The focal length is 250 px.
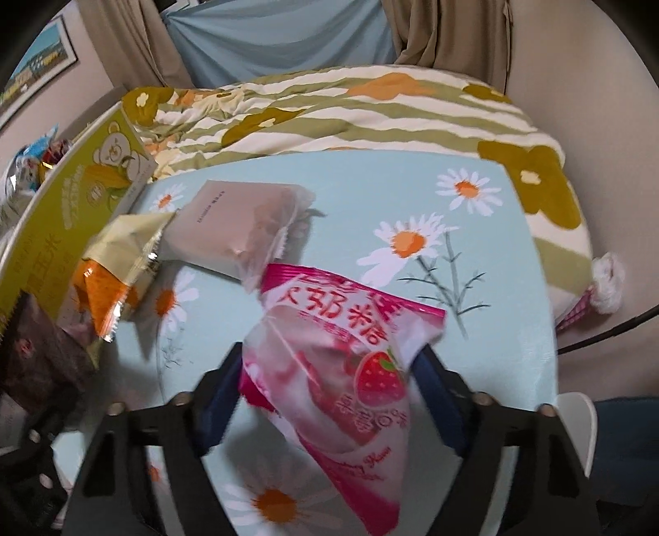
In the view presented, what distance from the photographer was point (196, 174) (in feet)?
0.75

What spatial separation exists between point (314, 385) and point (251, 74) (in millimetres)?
1624

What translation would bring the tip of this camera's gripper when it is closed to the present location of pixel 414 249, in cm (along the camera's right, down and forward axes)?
(4.9, -5.5, 1.4)

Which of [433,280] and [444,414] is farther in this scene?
[433,280]

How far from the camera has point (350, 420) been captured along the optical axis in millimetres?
70

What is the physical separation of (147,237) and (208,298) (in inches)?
2.49

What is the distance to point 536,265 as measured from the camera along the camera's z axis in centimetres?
12.1

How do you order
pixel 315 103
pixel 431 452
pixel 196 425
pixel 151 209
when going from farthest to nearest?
pixel 315 103 > pixel 151 209 > pixel 431 452 > pixel 196 425

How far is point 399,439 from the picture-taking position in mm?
74

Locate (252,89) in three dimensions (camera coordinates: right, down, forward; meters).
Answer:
(-0.304, -0.750, 0.743)

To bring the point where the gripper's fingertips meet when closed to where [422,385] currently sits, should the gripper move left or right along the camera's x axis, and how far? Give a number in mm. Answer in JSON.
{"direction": "right", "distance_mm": 37}

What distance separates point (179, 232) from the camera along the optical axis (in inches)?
5.59

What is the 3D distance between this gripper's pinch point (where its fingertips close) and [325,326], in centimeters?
4.6

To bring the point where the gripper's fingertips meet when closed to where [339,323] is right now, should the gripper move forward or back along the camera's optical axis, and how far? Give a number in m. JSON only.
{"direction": "back", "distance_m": 0.039}

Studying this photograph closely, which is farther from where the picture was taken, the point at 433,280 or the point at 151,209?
the point at 151,209

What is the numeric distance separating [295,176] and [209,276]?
10.4 centimetres

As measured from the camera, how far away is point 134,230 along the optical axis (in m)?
0.13

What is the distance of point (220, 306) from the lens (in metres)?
0.14

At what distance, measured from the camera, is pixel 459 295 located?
125 millimetres

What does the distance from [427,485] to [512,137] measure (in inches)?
27.85

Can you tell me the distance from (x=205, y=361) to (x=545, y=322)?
201 mm

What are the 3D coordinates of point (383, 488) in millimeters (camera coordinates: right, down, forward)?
(19, 73, 65)

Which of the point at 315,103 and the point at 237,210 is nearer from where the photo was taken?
the point at 237,210

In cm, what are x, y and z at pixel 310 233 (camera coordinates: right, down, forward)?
(-1.3, -3.0, 16.1)

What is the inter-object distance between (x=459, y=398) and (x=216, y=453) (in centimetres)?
12.3

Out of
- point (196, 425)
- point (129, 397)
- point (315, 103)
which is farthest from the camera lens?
point (315, 103)

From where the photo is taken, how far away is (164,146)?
0.71 m
